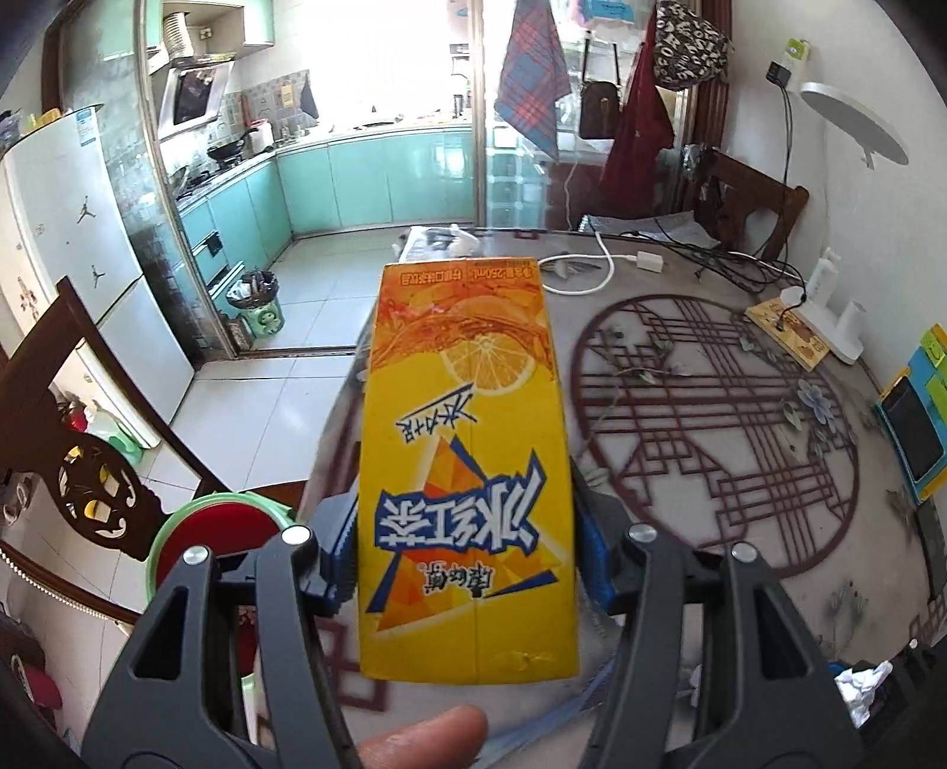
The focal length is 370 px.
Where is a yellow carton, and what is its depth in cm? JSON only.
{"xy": [465, 490], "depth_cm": 8.8}
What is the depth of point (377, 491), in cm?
8.8
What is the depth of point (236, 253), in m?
1.798
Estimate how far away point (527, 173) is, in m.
1.031
